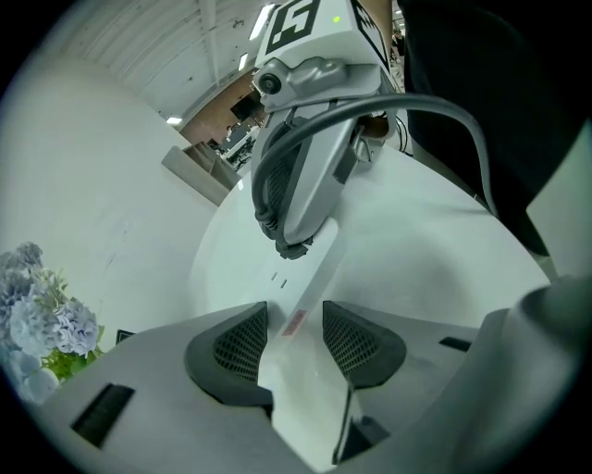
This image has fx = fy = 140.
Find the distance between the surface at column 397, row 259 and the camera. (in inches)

approximately 4.1 inches

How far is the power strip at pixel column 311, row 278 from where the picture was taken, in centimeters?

approximately 10.4 centimeters

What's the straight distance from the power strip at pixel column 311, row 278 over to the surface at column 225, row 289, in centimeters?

approximately 15.7 centimeters

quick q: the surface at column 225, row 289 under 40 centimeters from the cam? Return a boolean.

true

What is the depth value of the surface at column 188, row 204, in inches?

approximately 23.9 inches

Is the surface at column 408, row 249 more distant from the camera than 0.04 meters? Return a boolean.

true

